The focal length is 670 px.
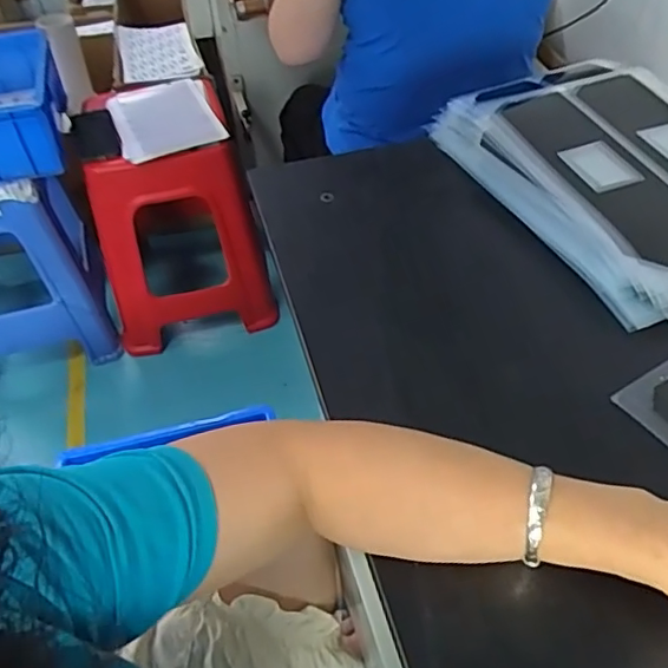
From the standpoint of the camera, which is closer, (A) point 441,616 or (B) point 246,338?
(A) point 441,616

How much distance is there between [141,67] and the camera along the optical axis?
5.262 ft

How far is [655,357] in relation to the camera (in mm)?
533

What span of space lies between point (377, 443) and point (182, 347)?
1221 mm

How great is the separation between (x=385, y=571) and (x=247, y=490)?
0.104 m

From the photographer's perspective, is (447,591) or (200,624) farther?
(200,624)

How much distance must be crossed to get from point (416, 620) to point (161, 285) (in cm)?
144.4

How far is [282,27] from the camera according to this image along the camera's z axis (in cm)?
101.9

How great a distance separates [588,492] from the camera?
0.405 m

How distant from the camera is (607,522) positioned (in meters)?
0.389

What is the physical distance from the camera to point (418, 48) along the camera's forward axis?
0.930 meters

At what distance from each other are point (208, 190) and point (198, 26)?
17.53 inches

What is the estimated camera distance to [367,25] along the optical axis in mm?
904

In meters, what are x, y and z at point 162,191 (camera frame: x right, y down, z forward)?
(-0.332, -0.275, 1.290)

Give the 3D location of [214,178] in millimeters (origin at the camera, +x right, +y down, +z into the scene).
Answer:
(-228, -295, 1271)

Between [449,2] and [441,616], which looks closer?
[441,616]

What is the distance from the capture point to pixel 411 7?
883 mm

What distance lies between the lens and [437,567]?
0.423m

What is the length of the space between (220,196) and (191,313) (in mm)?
293

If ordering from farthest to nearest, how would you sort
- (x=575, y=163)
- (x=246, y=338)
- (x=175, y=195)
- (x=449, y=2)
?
(x=246, y=338), (x=175, y=195), (x=449, y=2), (x=575, y=163)

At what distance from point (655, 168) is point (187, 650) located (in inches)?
22.76

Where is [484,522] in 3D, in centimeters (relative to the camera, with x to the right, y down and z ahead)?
(8.9, 11.2, 39.7)

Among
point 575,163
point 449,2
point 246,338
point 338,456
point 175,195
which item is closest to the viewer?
point 338,456
